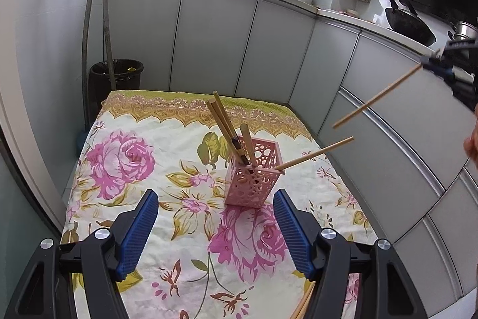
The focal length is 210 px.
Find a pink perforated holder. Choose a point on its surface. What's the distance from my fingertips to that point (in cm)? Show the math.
Where the fingertips would meet: at (216, 195), depth ≈ 13.1 cm
Pink perforated holder: at (247, 189), depth ≈ 32.0 cm
Forward = object depth - fingertip depth = 32.0 - 13.1 = 18.9 cm
Right of the fingertips ≈ 4.9 cm
Down from the fingertips ≈ 4.1 cm
Total distance = sqrt(forward^2 + right^2 + down^2) = sqrt(18.9^2 + 4.9^2 + 4.1^2) = 20.0 cm
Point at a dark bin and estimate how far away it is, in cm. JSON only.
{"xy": [99, 88], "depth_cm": 77.8}
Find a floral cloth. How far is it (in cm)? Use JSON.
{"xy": [216, 284], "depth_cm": 23.0}
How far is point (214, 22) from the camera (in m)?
0.96
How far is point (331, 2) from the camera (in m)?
1.13
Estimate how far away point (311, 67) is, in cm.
111.8
